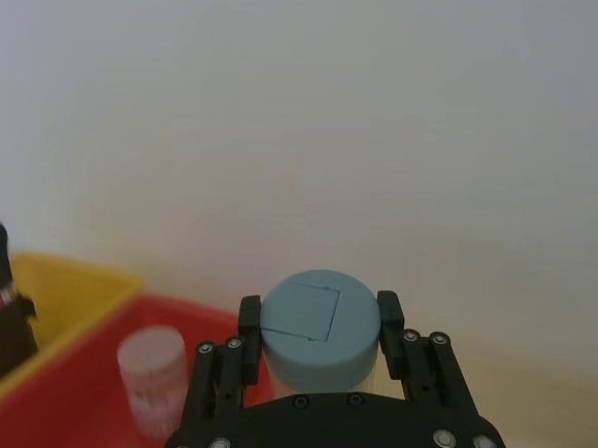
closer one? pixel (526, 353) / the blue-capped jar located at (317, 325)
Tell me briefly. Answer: The blue-capped jar located at (317, 325).
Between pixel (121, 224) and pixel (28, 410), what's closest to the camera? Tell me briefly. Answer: Pretty sure it's pixel (28, 410).
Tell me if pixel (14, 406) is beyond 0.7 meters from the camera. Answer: No
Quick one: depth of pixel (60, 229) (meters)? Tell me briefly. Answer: Roughly 0.512 meters from the viewpoint.
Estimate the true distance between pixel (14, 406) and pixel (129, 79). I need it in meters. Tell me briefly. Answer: My estimate is 0.286 meters.
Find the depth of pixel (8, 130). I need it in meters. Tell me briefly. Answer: I'd estimate 0.472 meters.
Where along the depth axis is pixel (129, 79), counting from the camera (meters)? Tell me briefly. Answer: I'd say 0.383 meters.
